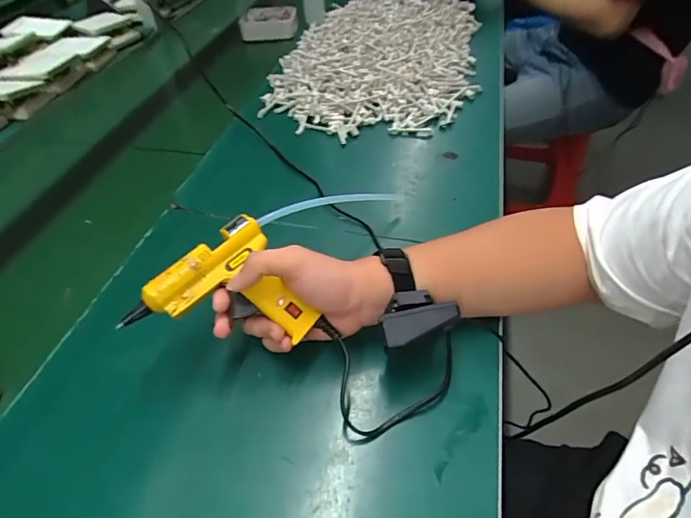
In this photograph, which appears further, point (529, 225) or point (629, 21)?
point (629, 21)

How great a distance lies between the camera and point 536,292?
0.430 meters

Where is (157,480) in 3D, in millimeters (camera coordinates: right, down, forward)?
(-183, 216, 405)

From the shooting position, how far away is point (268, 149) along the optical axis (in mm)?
660

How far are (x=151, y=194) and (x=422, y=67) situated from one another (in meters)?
0.557

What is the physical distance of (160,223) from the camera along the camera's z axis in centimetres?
57.1

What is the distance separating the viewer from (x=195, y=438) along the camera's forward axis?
1.364 ft

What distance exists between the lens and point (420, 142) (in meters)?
0.663

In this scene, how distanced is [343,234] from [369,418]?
23.8cm

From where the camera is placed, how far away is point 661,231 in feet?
1.081

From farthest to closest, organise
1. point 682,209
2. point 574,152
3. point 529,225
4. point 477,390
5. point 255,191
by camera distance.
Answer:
point 574,152 > point 255,191 > point 529,225 > point 477,390 > point 682,209

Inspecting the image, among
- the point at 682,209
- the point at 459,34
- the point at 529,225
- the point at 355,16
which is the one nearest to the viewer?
the point at 682,209

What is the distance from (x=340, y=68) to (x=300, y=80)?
77mm

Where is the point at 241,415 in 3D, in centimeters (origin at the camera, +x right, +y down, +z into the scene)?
(-10.3, 15.6, 41.8)

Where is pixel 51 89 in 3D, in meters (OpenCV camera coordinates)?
(-0.608, -0.351, 0.853)

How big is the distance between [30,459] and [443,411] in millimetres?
378

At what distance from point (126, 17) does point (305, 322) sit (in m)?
1.095

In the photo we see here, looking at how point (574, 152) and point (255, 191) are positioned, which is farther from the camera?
point (574, 152)

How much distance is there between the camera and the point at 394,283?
1.236 ft

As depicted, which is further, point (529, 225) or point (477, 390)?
point (529, 225)

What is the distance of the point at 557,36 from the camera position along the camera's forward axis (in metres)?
1.137

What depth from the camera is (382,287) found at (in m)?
0.373

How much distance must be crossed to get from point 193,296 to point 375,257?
0.549 ft
